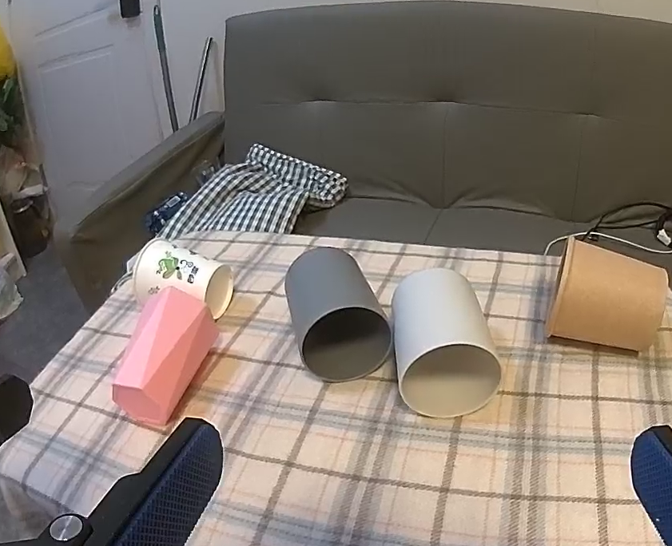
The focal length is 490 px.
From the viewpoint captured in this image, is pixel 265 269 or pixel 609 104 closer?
pixel 265 269

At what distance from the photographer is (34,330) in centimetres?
136.2

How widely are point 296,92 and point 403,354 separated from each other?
917 millimetres

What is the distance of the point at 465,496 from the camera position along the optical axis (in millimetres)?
270

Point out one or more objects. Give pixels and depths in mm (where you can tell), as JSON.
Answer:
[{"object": "brown paper cup", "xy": [610, 292], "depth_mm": 320}, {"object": "pink faceted cup", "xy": [164, 350], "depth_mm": 345}, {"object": "white printed paper cup", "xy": [182, 276]}, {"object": "grey cup", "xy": [338, 312]}]

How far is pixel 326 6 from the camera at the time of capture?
1009mm

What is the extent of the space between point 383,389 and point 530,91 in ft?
2.548

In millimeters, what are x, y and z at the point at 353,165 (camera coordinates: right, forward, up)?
(36, 1095, 242)

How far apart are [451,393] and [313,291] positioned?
0.406 feet

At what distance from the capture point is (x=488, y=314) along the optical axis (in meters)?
0.417

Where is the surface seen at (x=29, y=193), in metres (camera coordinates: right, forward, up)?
(-1.327, 1.794, 0.334)

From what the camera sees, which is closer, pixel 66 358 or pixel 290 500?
pixel 290 500

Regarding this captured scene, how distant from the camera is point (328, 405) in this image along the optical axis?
1.147 feet

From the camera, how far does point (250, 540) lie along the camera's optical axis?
261mm

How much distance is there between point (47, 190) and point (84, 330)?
1.774 metres

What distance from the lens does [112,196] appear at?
37.63 inches

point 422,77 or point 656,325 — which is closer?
point 656,325

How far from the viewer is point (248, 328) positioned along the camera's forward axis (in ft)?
1.435
